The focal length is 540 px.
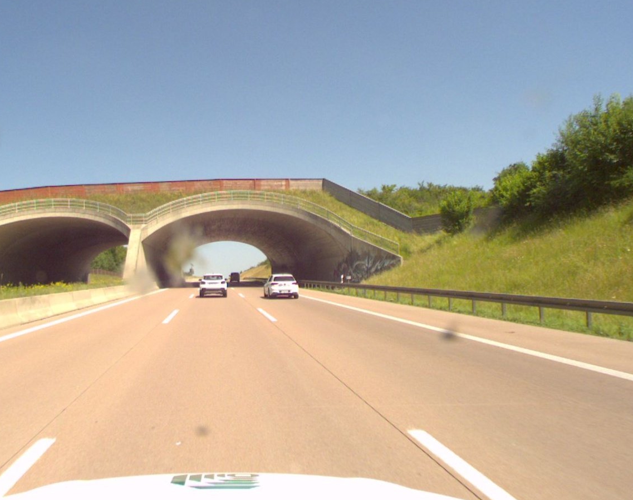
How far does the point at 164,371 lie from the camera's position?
817 centimetres

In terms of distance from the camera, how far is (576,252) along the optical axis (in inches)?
954

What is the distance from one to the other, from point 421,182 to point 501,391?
6009 cm

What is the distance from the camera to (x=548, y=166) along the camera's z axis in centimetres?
3729

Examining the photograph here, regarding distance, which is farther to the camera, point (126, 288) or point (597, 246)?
point (126, 288)

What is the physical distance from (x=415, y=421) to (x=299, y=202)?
54729 mm

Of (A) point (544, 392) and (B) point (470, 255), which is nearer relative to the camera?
(A) point (544, 392)

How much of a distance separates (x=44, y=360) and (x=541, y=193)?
31.7m

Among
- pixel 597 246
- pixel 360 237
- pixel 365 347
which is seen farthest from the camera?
pixel 360 237

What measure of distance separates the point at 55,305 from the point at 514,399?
58.9 ft

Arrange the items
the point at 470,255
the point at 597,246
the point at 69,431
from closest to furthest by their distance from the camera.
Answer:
the point at 69,431
the point at 597,246
the point at 470,255

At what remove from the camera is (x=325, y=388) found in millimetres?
7185

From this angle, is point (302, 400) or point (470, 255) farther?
point (470, 255)

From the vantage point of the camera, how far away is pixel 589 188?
31.4 metres

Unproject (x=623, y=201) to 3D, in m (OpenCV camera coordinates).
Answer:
(14.20, -2.24, 29.67)

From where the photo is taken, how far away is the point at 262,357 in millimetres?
9743

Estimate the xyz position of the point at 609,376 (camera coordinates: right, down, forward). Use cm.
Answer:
(394, 177, 851)

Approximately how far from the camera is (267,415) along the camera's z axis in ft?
19.0

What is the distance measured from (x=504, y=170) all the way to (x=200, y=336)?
1678 inches

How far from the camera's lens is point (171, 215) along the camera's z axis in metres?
55.2

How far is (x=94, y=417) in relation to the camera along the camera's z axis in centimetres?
538

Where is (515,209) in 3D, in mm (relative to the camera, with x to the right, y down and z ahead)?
(12452, -2530, 39002)

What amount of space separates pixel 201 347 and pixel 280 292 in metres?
18.9
